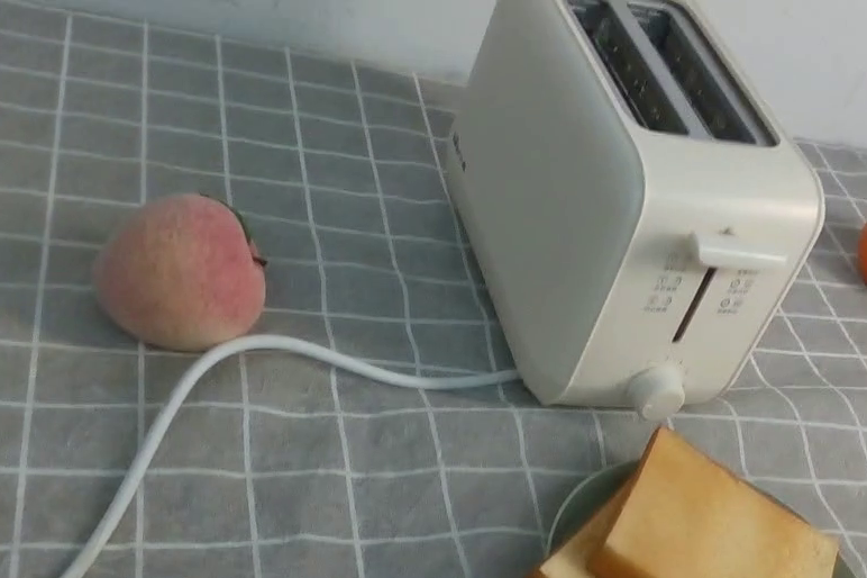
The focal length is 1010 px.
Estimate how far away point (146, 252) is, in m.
0.472
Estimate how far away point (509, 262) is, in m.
0.554
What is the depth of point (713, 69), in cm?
55.2
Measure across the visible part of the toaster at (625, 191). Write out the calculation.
True size ≈ 17.9 cm
Edges: (473, 251), (780, 131)
Size in the image = sqrt((780 - 473)^2 + (251 - 131)^2) = 330 px
